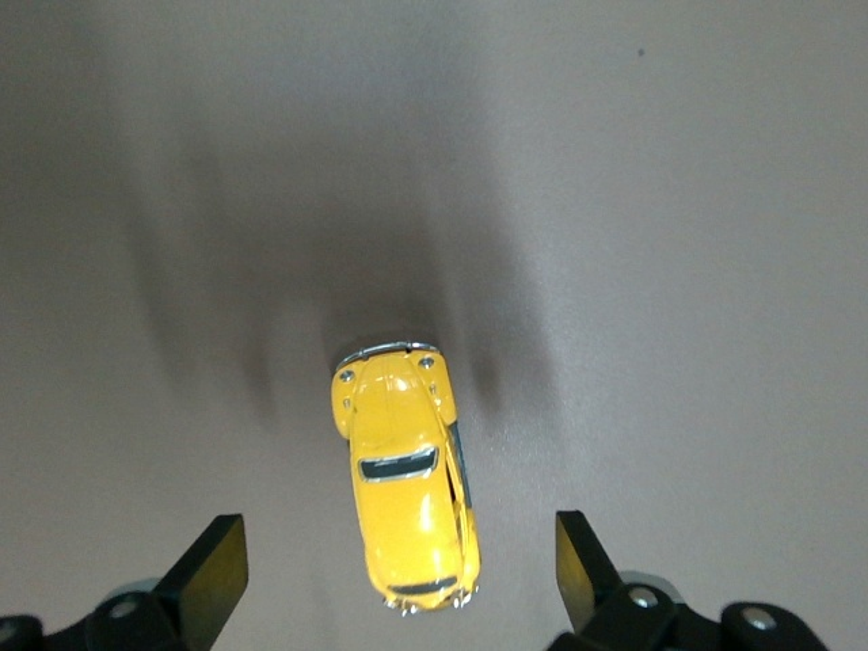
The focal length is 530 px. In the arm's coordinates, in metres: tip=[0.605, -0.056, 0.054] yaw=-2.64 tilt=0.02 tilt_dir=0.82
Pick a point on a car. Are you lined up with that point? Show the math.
Car: pixel (400, 479)
Where the gripper would land: (405, 499)
Gap right in the picture ≈ -0.001 m
Gap up in the picture ≈ 0.008 m
Picture right, in the arm's axes = (cos(yaw), sin(yaw)) = (cos(-2.64), sin(-2.64)) = (-0.877, -0.481)
Picture up, in the arm's axes = (-sin(yaw), cos(yaw)) = (0.481, -0.877)
Move = gap right * picture right + gap up * picture up = -0.001 * (-0.877, -0.481) + 0.008 * (0.481, -0.877) = (0.005, -0.007) m
Target = tip + move = (0.605, -0.056) + (0.005, -0.007) = (0.610, -0.063) m
Length of the move = sqrt(0.005^2 + (-0.007)^2) = 0.009 m
Lined up (within 0.02 m)? 0.009 < 0.02, so yes
